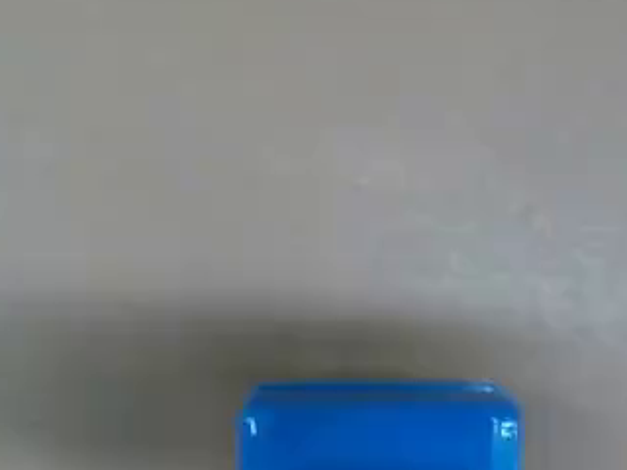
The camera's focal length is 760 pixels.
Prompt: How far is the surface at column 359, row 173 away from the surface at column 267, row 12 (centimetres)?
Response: 4.2 cm

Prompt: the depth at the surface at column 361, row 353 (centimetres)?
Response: 16.8 cm

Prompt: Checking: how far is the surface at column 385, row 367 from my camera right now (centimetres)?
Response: 16.7 cm

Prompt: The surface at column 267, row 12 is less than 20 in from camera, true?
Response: yes

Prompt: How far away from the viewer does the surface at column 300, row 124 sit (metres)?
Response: 0.176 m

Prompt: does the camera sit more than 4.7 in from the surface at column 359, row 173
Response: yes

